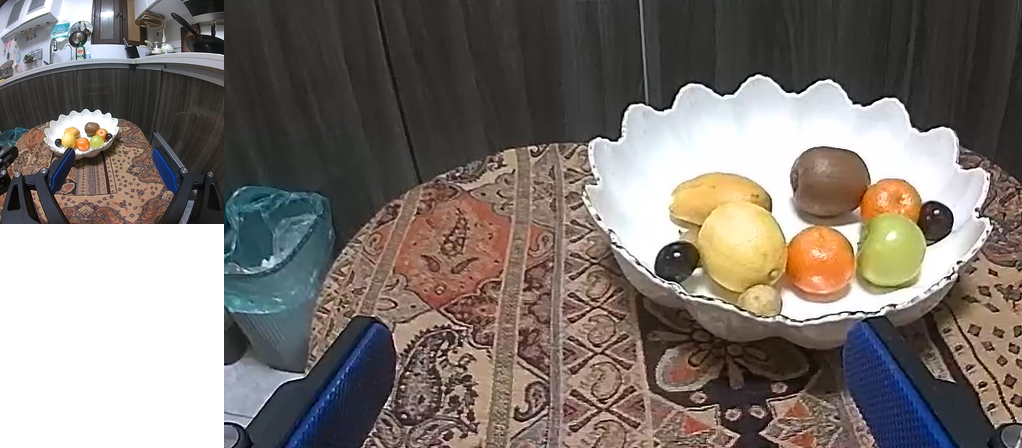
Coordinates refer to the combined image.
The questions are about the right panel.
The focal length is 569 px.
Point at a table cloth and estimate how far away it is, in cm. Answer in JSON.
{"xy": [535, 412], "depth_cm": 29.2}
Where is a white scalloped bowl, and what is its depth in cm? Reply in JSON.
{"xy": [719, 124], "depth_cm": 48.7}
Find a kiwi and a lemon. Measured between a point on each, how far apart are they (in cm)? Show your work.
Kiwi: at (830, 180), depth ≈ 38.8 cm
Lemon: at (742, 246), depth ≈ 32.8 cm
Gap in the image plane ≈ 8.6 cm
Depth gap = 38.8 - 32.8 = 6.0 cm
Total distance = √(gap in the image plane² + depth gap²) = √(8.6² + 6.0²) = 10.5 cm
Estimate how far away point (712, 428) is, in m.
0.278
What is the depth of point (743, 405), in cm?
28.9
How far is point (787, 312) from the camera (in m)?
0.340
